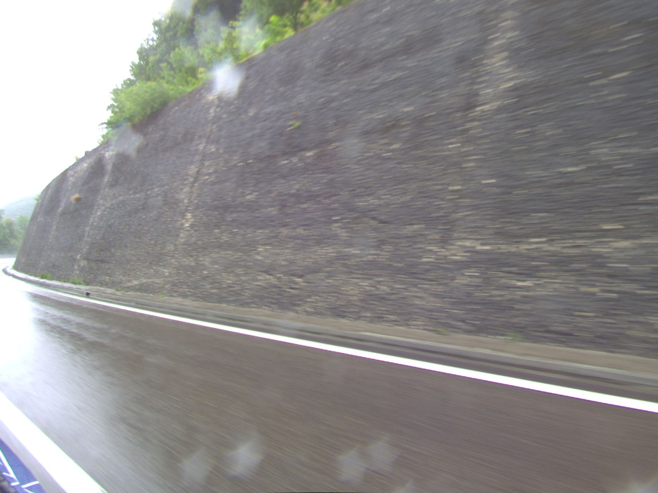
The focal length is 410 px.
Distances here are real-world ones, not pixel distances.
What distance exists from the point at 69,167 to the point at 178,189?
74.2 ft

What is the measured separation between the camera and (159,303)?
43.9ft

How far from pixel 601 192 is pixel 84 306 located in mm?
13504

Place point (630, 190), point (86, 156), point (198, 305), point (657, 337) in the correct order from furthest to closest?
point (86, 156) → point (198, 305) → point (630, 190) → point (657, 337)

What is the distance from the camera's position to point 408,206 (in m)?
7.91

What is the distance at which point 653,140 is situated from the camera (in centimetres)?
566

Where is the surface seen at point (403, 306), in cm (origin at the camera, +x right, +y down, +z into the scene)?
(133, 105, 743)

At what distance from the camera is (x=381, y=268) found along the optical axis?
312 inches

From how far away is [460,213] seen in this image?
23.6ft

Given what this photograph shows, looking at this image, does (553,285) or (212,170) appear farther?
(212,170)

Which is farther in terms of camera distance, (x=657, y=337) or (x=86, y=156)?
(x=86, y=156)

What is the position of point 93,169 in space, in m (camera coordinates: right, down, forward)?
(-14.23, -4.52, 24.59)

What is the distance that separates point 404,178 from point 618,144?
3.47 m

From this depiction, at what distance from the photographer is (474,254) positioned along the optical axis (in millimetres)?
6809

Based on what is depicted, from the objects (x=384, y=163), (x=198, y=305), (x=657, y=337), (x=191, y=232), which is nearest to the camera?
(x=657, y=337)

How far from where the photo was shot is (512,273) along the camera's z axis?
6.43 m

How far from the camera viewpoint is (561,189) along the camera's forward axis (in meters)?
6.27

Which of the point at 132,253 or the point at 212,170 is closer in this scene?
the point at 212,170

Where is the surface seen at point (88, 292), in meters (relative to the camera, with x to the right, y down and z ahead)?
(-9.50, 1.76, 16.02)

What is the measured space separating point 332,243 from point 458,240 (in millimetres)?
2875

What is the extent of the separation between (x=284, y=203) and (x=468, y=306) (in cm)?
543

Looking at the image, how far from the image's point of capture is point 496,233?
6.69 metres

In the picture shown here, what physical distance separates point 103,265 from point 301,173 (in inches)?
486
